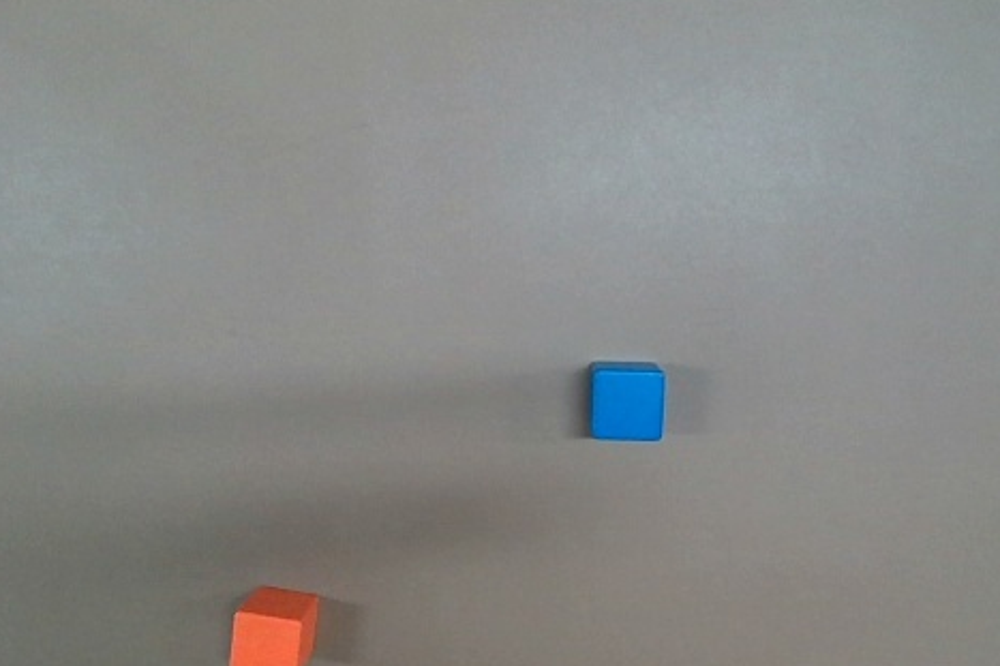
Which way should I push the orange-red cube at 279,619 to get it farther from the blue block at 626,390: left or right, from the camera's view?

left

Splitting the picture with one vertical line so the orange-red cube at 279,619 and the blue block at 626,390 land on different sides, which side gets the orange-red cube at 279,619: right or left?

left

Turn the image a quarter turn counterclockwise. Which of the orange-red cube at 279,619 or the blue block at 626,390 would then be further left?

the blue block

